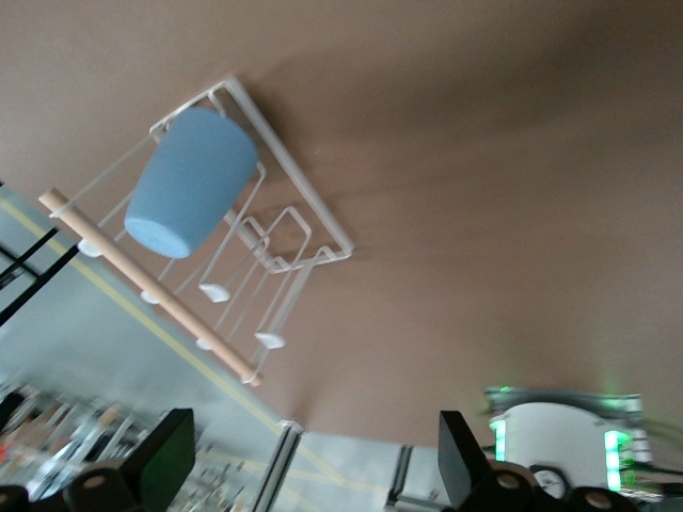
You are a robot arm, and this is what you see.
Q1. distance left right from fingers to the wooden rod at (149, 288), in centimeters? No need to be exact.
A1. 15 left

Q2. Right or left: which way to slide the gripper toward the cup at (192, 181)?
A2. left

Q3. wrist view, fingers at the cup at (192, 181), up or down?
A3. up

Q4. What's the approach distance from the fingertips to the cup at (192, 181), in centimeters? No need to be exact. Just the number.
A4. 16

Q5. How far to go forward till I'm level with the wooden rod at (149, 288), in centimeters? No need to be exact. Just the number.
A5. 19

